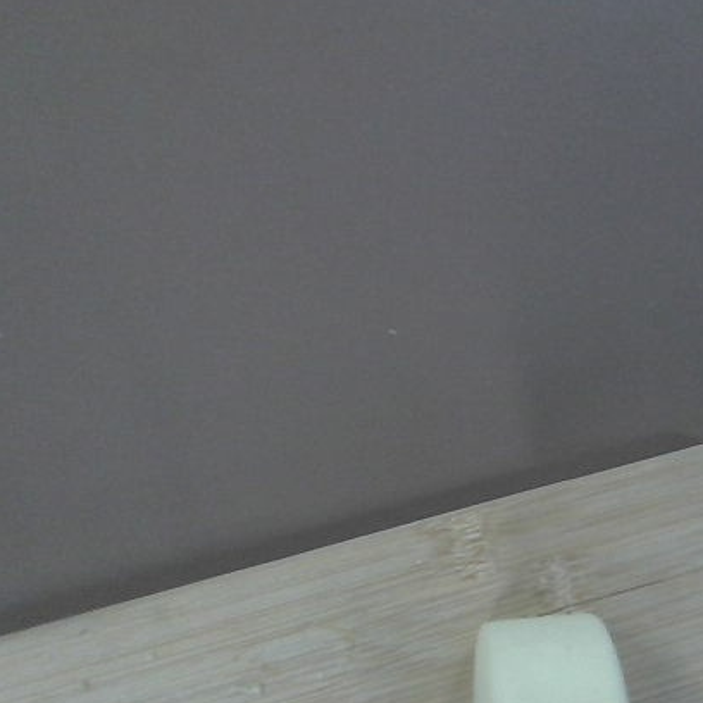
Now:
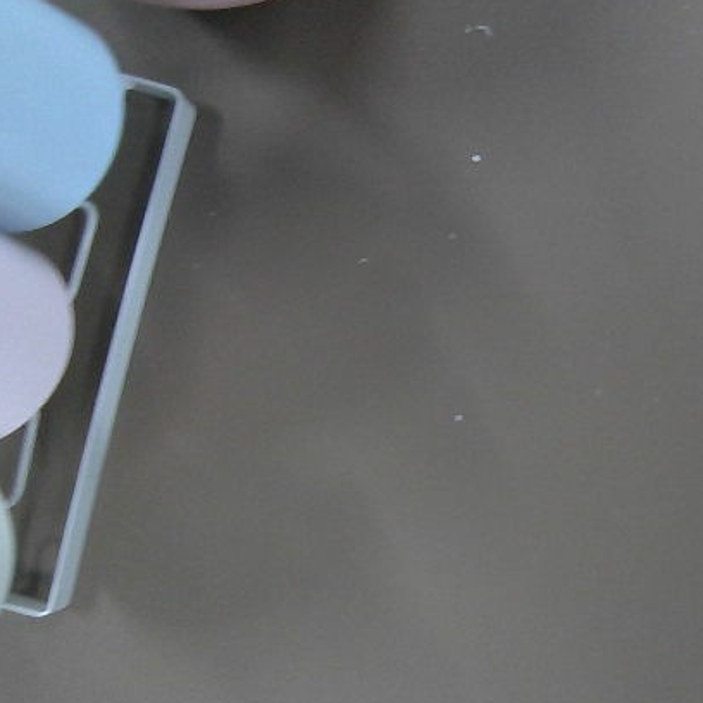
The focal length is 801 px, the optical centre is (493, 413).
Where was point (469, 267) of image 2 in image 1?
out of view
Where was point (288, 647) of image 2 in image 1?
out of view
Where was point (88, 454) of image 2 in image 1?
out of view
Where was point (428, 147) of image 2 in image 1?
out of view
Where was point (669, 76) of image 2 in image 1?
out of view
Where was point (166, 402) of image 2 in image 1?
out of view
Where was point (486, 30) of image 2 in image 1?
out of view
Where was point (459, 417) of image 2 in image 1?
out of view
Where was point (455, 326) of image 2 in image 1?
out of view
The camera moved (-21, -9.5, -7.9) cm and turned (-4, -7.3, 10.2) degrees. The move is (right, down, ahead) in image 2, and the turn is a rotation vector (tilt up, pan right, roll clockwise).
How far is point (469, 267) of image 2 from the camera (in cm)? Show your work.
In image 1: out of view, so can't triangulate
Depth by eye: about 33.4 cm
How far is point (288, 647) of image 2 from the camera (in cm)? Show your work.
In image 1: out of view, so can't triangulate
Depth by eye: about 33.3 cm
